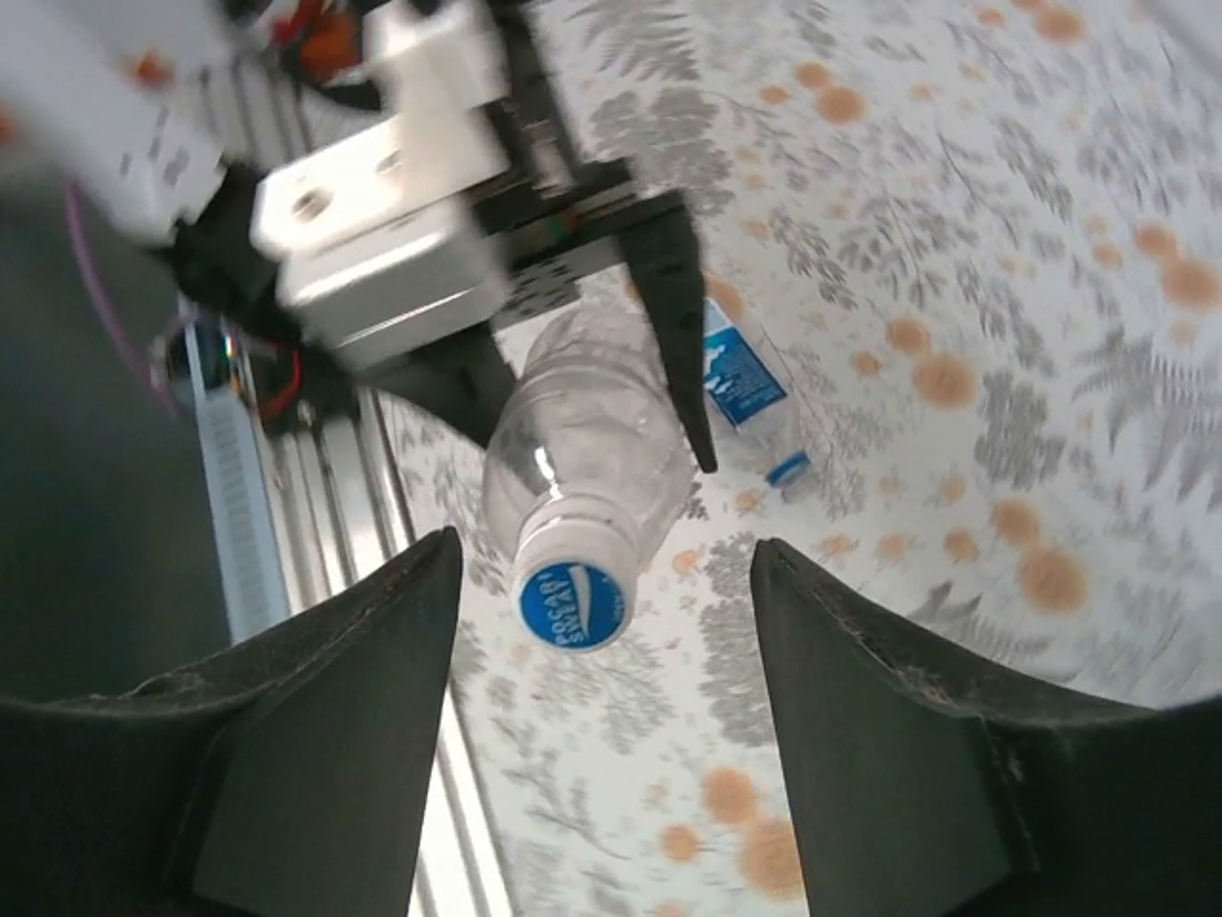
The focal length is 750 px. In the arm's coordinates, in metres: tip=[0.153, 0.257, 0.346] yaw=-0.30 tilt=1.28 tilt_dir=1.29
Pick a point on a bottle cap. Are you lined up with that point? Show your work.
Bottle cap: at (579, 558)
Going straight down, the gripper lands at: (614, 582)
Gap right in the picture ~ -0.008 m
Gap up in the picture ~ 0.004 m
Picture right, in the arm's axes = (cos(yaw), sin(yaw)) = (cos(-0.30), sin(-0.30)) = (0.955, -0.296)
Picture up, in the arm's axes = (-sin(yaw), cos(yaw)) = (0.296, 0.955)
Move = gap right * picture right + gap up * picture up = -0.008 * (0.955, -0.296) + 0.004 * (0.296, 0.955) = (-0.006, 0.006) m
New position = tip + move = (0.153, 0.257) + (-0.006, 0.006) = (0.147, 0.263) m
Distance to move = sqrt((-0.006)**2 + 0.006**2) = 0.008 m
Lined up (within 0.02 m)? 0.008 < 0.02, so yes
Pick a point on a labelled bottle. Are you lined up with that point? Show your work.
Labelled bottle: at (587, 467)
Going straight down, the gripper lands at: (614, 582)
Gap right in the picture ~ -0.009 m
Gap up in the picture ~ 0.035 m
Picture right, in the arm's axes = (cos(yaw), sin(yaw)) = (cos(-0.30), sin(-0.30)) = (0.955, -0.296)
Picture up, in the arm's axes = (-sin(yaw), cos(yaw)) = (0.296, 0.955)
Move = gap right * picture right + gap up * picture up = -0.009 * (0.955, -0.296) + 0.035 * (0.296, 0.955) = (0.002, 0.036) m
New position = tip + move = (0.153, 0.257) + (0.002, 0.036) = (0.155, 0.293) m
Distance to move = sqrt(0.002**2 + 0.036**2) = 0.036 m
Lined up (within 0.02 m)? 0.036 >= 0.02, so no
